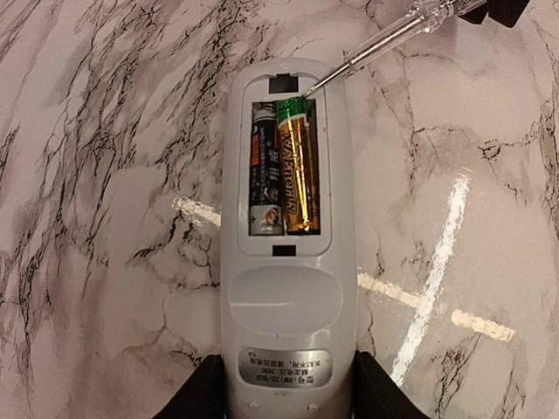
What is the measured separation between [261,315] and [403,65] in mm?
120

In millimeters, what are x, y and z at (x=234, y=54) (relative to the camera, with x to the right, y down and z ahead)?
(-23, -75, 122)

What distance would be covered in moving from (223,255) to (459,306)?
0.089 meters

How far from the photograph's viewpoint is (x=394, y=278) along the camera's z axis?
100 mm

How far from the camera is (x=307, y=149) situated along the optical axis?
0.091 metres

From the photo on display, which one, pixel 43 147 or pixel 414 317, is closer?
pixel 414 317

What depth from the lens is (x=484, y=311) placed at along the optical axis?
94mm

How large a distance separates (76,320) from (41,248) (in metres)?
0.042

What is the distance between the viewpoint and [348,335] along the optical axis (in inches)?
3.24

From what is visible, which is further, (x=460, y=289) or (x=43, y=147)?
(x=43, y=147)

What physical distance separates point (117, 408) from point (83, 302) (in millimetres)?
50

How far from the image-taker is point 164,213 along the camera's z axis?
110 mm

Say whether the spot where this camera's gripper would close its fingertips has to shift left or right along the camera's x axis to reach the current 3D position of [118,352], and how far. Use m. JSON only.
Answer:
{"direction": "left", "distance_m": 0.071}

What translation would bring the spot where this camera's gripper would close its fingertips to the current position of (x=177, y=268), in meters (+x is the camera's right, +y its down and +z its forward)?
(-0.042, -0.033, 0.013)

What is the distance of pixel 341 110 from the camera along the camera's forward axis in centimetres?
9.7

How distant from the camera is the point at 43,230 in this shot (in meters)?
0.114

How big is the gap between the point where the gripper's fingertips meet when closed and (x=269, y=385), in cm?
1.8

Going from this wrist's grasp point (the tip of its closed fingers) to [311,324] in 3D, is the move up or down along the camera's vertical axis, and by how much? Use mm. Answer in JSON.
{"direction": "up", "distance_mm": 22}

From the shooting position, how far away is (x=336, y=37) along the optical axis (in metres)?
0.121

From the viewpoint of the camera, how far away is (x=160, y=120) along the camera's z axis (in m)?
0.119

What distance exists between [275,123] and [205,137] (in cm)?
3.7

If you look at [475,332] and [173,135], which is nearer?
[475,332]

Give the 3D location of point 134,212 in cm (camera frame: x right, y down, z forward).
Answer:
(-6.2, -0.1, 11.1)

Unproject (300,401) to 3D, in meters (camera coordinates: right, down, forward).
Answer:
(0.005, 0.055, 0.075)

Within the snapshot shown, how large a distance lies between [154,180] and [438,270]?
11.8cm
